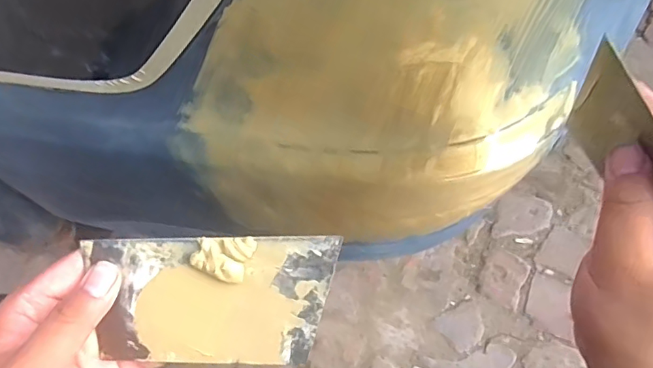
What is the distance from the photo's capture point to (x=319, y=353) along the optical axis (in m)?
0.933

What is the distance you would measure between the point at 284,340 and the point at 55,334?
0.118 metres

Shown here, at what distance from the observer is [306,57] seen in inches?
13.60

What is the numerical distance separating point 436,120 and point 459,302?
0.680 metres

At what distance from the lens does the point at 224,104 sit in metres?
0.392

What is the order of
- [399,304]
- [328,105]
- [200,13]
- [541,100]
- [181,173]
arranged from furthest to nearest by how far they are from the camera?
1. [399,304]
2. [181,173]
3. [541,100]
4. [328,105]
5. [200,13]

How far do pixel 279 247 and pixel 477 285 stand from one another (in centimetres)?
82.7

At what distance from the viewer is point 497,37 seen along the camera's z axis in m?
0.335

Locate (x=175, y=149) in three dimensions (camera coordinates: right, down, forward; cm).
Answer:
(-13.6, -3.1, 44.1)

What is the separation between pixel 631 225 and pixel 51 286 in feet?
1.008

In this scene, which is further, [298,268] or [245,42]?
[245,42]

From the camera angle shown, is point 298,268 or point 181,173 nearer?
point 298,268

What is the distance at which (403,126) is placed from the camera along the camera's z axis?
394 mm

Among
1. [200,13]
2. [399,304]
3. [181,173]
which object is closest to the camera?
[200,13]

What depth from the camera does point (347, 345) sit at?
0.950 metres

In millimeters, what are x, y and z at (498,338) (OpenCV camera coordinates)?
(323, 291, 957)

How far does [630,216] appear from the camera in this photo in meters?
0.263

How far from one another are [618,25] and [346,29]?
30.4 cm

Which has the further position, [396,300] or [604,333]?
[396,300]

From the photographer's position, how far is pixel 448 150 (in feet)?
1.367

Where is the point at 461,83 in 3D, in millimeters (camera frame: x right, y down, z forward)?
(98, -73, 370)

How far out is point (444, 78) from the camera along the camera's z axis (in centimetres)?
35.6

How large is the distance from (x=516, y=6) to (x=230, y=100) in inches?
8.27
